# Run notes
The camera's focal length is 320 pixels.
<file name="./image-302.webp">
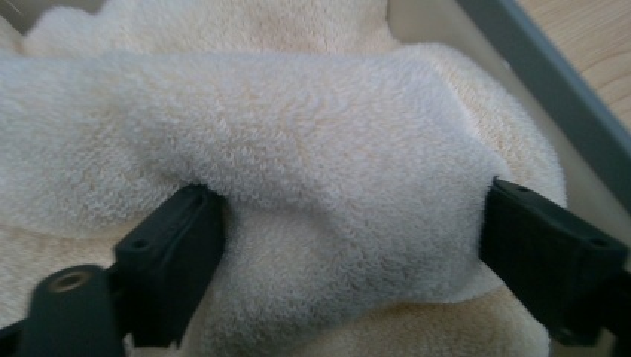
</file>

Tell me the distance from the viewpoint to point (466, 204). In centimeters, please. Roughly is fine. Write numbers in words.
eight centimetres
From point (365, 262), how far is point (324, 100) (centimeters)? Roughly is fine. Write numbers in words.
four centimetres
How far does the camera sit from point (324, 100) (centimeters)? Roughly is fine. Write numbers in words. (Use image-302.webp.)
eight centimetres
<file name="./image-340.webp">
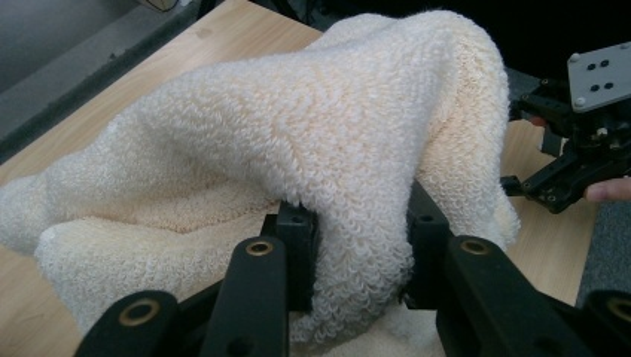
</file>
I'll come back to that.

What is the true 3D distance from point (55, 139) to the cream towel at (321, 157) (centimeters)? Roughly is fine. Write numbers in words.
forty-six centimetres
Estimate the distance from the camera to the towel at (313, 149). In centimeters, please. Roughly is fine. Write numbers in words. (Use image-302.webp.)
eight centimetres
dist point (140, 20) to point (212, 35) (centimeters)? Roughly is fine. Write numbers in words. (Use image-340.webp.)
one hundred twenty-two centimetres
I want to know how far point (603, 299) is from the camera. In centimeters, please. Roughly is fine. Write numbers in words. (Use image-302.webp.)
six centimetres
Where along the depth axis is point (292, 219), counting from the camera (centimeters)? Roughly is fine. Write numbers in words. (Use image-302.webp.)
nine centimetres
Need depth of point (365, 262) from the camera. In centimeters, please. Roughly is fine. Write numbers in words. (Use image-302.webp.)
eight centimetres
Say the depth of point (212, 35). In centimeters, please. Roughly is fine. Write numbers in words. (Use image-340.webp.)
forty-nine centimetres
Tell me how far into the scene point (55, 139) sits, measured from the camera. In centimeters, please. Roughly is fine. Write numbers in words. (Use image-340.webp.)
forty centimetres
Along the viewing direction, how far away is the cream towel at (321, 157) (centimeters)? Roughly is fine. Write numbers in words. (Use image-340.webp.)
eight centimetres
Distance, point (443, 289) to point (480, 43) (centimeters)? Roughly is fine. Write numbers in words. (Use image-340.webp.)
seven centimetres
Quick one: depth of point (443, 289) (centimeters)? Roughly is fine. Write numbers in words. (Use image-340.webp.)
eight centimetres
